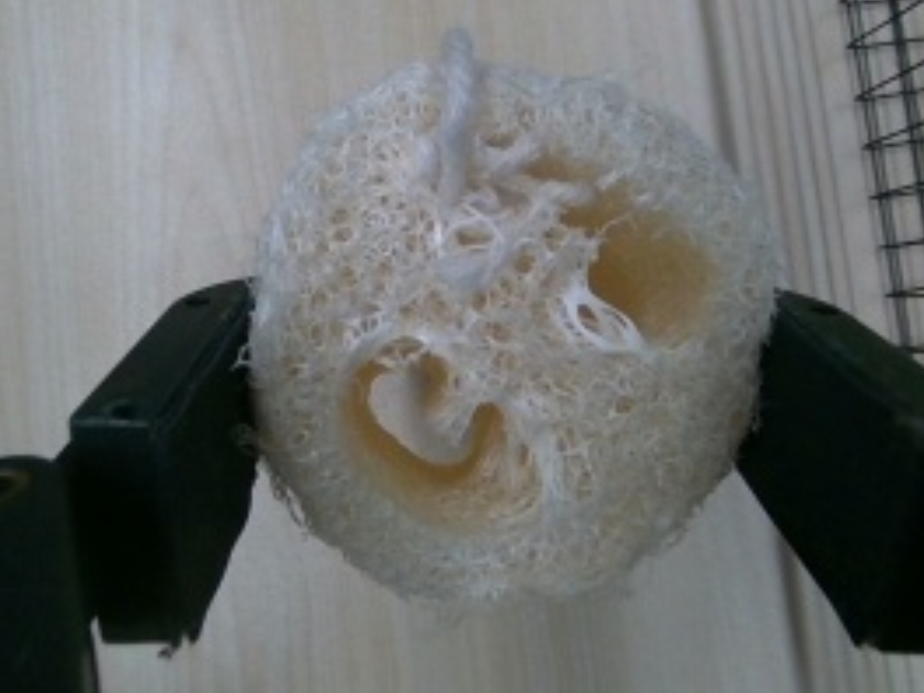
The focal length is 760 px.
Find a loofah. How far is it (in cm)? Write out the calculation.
Position in the image: (512, 288)
Edge pixels: (421, 596), (585, 82)
Apparent span = √((585 − 421)² + (596 − 82)²) = 540 px
True span ≈ 5.0 cm
Depth = focal length × true span ÷ apparent span = 760 × 5.0 ÷ 540 = 7.0 cm
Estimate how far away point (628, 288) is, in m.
0.070
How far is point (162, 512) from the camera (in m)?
0.065
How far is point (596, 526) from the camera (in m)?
0.070
